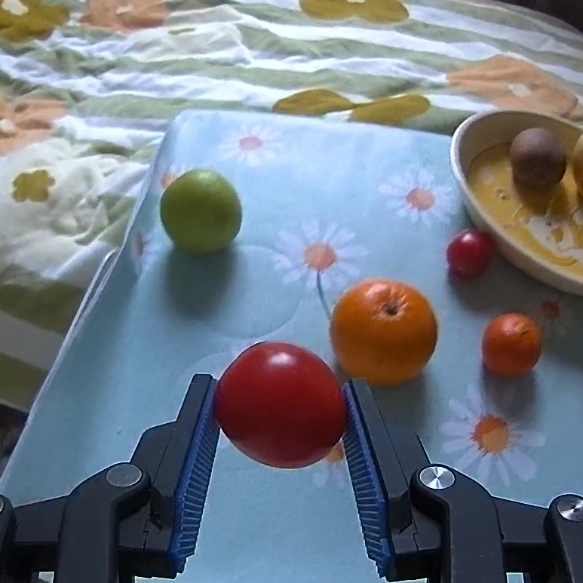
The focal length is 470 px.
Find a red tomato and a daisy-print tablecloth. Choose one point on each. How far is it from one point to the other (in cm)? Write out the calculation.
Red tomato: pixel (280, 412), depth: about 9.9 cm
Daisy-print tablecloth: pixel (548, 488), depth: about 20.4 cm
Gap across the image: about 17.1 cm
Depth gap = 20.4 - 9.9 = 10.5 cm
Straight-line distance = sqrt(gap across the image^2 + depth gap^2) = sqrt(17.1^2 + 10.5^2) = 20.1 cm
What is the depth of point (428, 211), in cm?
33.0
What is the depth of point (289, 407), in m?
0.099
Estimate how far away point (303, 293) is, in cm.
28.7
